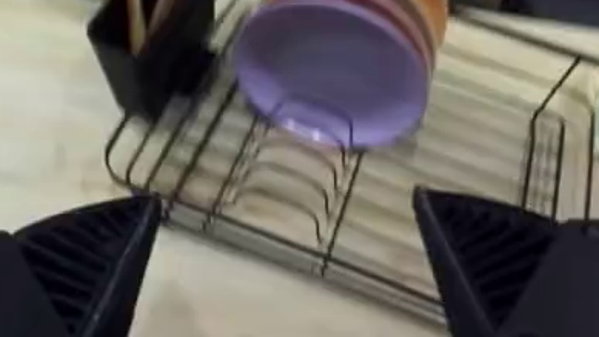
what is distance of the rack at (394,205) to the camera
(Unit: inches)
22 inches
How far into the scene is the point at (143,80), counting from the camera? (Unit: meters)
0.48 meters
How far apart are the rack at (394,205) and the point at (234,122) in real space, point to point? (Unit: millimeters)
182 millimeters
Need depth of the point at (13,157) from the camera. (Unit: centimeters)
52 centimeters
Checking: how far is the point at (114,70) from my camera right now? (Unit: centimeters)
47 centimeters
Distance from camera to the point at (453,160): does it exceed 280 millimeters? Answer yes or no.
Yes
